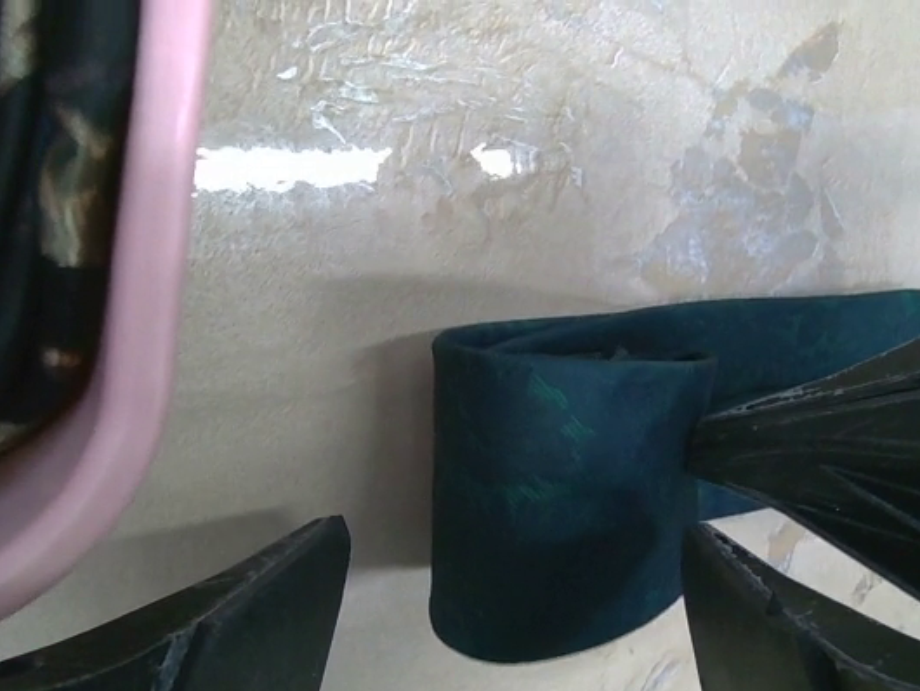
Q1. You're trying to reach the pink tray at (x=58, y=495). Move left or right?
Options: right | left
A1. left

